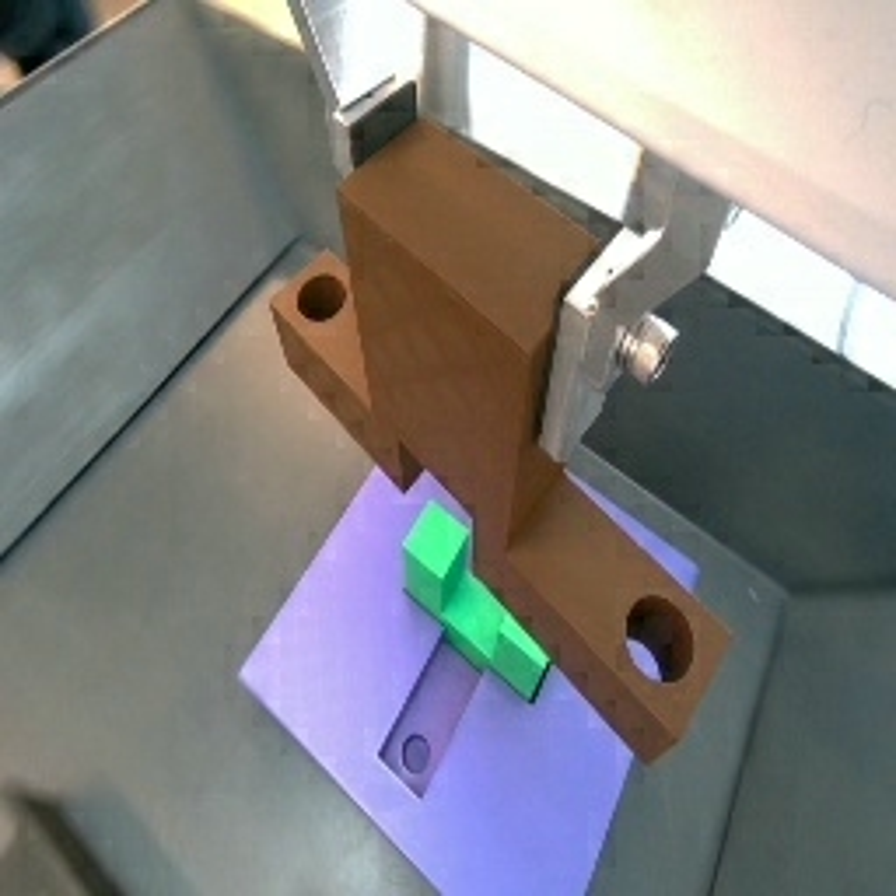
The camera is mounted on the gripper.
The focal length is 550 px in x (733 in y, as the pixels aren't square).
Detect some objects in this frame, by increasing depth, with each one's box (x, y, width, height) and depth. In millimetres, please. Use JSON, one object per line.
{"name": "green plastic block", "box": [490, 612, 60, 88], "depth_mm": 321}
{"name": "purple square plate", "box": [242, 469, 388, 427], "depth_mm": 328}
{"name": "green plastic block", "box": [402, 500, 67, 116], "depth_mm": 334}
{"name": "green plastic block", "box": [441, 574, 67, 94], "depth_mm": 361}

